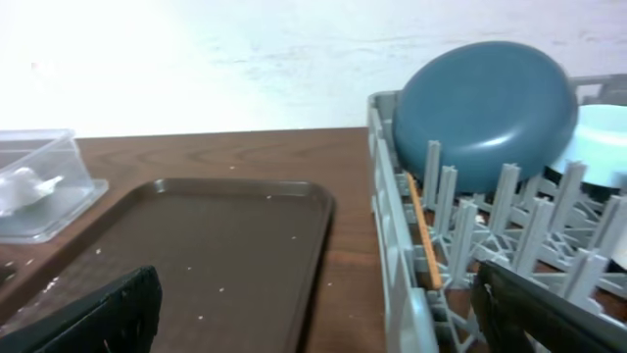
depth of the chopsticks at pixel (423, 235)
Answer:
Approx. 31.2 cm
The chopsticks at pixel (423, 235) and the spot at (565, 287): distance?
Answer:
Approx. 11.9 cm
Camera-to-spot at (129, 248) range?
Answer:
Approx. 37.0 cm
Tell me if the spot at (559, 167) is beyond 20 cm from the camera. (yes/no)
Answer:
Yes
Taking 20 cm as the threshold, is the spot at (516, 237) beyond it from the camera? (yes/no)
Answer:
Yes
Determine the distance from the spot at (516, 237) to the spot at (129, 248).
Answer:
Approx. 41.8 cm
